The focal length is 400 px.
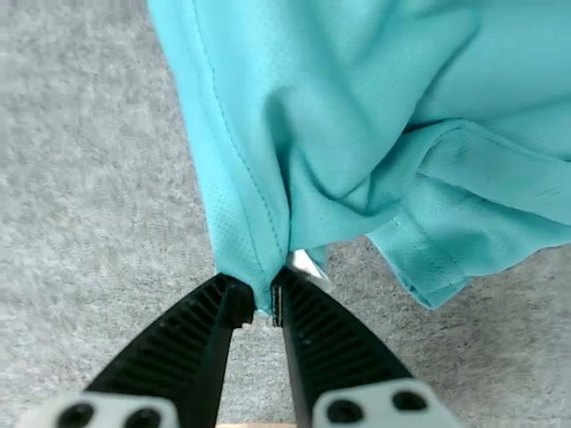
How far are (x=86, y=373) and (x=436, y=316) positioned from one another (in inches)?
6.99

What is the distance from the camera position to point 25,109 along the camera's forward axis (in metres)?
0.141

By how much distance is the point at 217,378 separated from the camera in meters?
0.097

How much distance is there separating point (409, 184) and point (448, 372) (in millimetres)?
126

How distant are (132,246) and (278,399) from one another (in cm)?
11.8

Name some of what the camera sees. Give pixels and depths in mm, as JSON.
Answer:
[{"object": "teal shirt", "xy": [357, 134], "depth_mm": 117}]

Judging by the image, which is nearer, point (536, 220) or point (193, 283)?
point (536, 220)

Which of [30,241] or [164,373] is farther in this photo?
[30,241]

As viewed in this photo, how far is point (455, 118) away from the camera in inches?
5.11

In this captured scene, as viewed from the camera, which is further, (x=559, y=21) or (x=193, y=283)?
(x=193, y=283)

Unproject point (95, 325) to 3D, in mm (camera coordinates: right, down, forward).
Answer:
(-85, 55, 193)

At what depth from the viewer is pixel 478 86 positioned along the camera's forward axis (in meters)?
0.123

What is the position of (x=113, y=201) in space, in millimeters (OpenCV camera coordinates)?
(-63, -3, 160)

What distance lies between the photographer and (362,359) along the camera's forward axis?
88mm

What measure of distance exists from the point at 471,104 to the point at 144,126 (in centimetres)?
10.9

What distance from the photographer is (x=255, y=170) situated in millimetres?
117

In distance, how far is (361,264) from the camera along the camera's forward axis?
0.176 meters

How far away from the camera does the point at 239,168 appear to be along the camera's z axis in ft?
0.384
